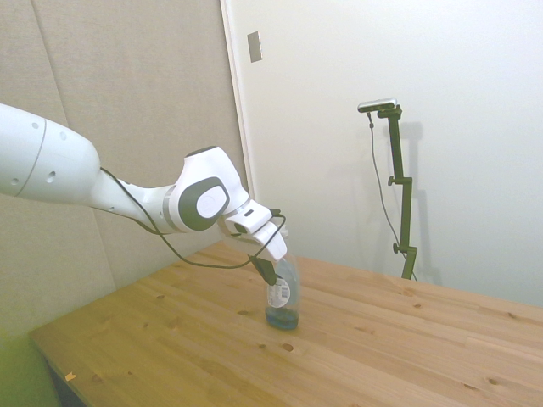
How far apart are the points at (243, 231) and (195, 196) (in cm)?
12.8
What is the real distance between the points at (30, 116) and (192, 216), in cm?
26.2
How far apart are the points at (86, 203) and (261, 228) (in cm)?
30.5
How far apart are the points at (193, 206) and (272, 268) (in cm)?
27.1
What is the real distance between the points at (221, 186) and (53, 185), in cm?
26.5
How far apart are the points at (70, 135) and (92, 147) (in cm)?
3.3
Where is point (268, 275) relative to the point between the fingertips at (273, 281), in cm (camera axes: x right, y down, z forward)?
-1.2, -2.2, -3.0
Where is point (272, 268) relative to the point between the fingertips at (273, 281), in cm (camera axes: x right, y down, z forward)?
-0.2, -3.7, -2.5
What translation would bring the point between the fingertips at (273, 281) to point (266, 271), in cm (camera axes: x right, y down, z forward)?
-1.5, -3.1, -3.6
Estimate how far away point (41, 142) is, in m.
0.414
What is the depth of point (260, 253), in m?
0.695
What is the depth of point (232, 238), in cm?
75.5
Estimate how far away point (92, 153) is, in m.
0.463
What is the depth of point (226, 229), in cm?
68.5
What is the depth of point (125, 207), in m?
0.605
